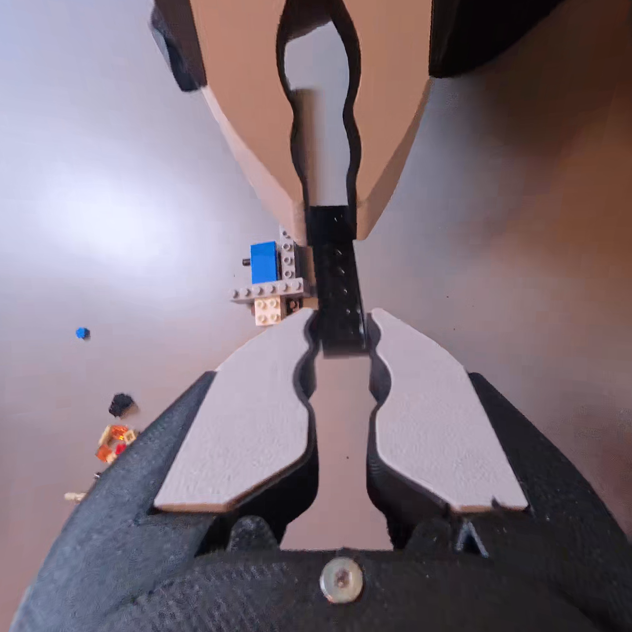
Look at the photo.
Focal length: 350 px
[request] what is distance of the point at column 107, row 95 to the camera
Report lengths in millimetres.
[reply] The point at column 107, row 95 sits about 292 mm away.
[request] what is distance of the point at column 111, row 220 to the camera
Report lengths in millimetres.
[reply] The point at column 111, row 220 sits about 276 mm away.
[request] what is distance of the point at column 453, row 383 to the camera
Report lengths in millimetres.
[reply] The point at column 453, row 383 sits about 88 mm away.
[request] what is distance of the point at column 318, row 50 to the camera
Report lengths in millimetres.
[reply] The point at column 318, row 50 sits about 237 mm away.
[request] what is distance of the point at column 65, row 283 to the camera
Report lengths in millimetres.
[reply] The point at column 65, row 283 sits about 283 mm away.
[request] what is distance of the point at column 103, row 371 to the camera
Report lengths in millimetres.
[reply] The point at column 103, row 371 sits about 262 mm away.
